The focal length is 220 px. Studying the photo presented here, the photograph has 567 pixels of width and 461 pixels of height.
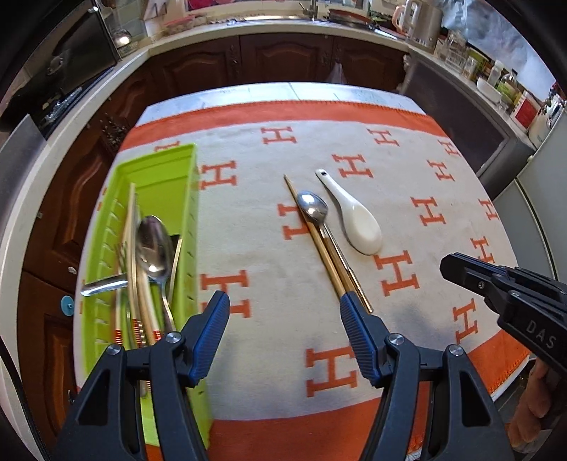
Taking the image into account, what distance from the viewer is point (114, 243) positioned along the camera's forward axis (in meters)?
0.201

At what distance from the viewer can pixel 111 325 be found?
0.539 feet

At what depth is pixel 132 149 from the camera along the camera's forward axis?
0.965ft

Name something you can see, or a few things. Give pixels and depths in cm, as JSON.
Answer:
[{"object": "chopsticks", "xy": [321, 245], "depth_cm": 21.5}, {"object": "green tray", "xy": [161, 170], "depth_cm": 24.0}]

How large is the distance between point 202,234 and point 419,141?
397 millimetres

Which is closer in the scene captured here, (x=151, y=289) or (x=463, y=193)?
(x=151, y=289)

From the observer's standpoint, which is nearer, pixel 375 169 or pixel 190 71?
pixel 375 169

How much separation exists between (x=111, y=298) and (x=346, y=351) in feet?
0.808

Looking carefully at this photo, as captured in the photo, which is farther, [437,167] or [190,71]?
[190,71]

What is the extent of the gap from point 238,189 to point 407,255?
211 millimetres

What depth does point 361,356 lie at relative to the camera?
80 millimetres

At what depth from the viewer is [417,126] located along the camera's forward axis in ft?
1.132

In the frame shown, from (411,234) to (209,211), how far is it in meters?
0.240

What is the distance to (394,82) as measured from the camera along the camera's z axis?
74.8cm

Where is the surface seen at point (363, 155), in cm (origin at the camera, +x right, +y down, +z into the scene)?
(11.7, -12.3, 28.5)

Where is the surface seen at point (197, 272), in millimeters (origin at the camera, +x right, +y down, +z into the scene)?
(-85, 32, 204)

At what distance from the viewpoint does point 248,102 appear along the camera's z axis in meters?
0.354

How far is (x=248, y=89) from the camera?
38.5cm
